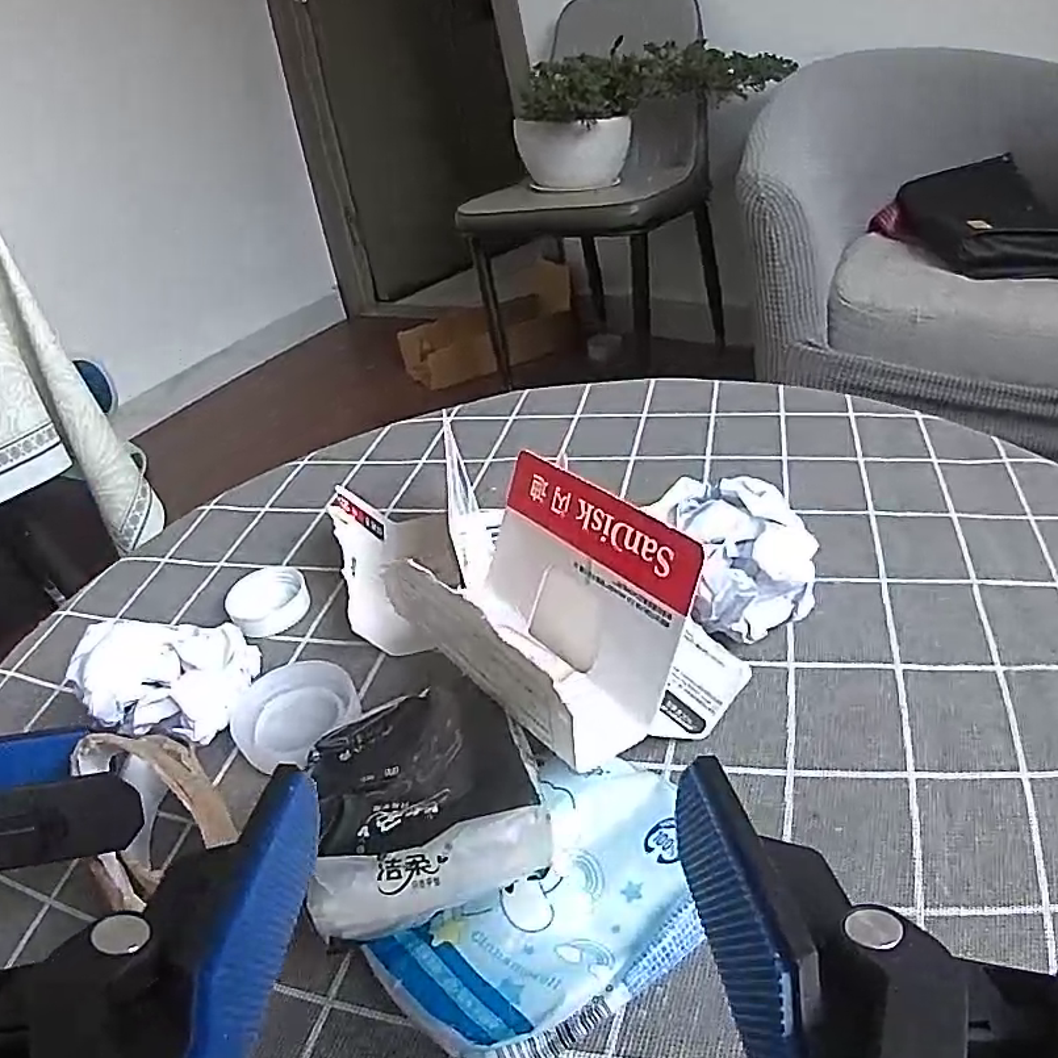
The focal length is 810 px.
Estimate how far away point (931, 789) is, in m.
0.18
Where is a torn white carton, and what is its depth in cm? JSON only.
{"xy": [565, 623], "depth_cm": 21.6}
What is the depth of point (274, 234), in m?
2.23
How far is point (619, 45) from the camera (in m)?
1.31
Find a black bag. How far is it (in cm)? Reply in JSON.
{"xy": [982, 221], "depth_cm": 92.6}
